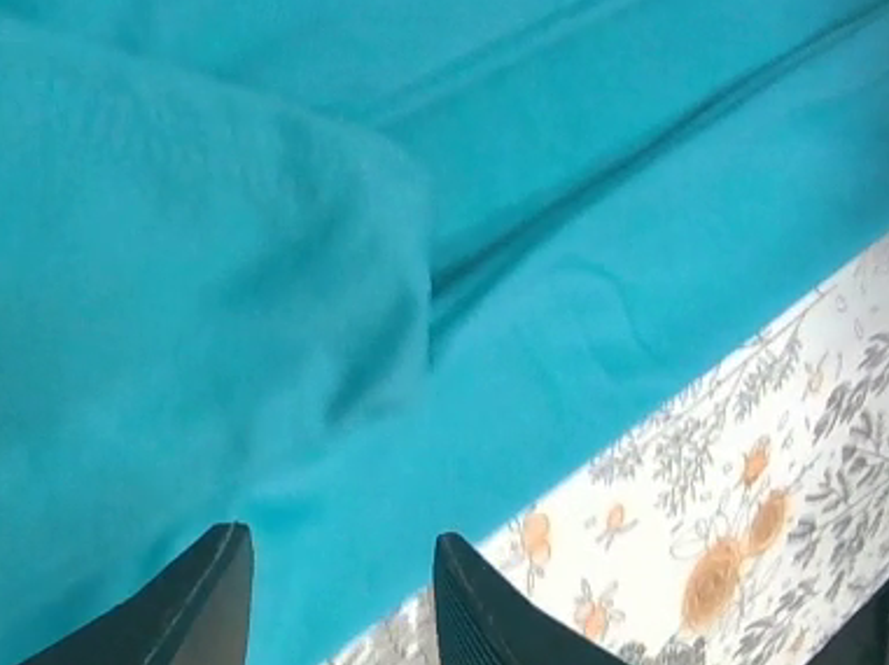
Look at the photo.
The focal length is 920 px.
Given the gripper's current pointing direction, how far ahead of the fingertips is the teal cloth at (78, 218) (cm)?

6.3 cm.

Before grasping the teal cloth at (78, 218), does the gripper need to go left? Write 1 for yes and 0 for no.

1

